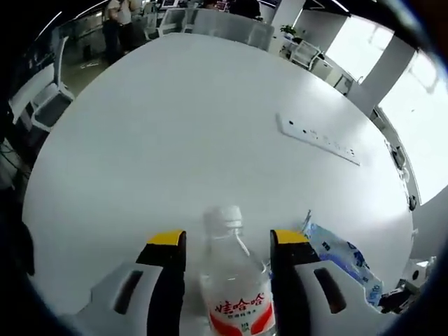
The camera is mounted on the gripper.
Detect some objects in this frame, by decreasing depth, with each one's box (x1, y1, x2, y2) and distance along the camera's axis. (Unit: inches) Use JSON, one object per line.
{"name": "white chair", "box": [290, 41, 321, 70], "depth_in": 76.5}
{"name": "white power strip", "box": [276, 114, 360, 166], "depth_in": 10.1}

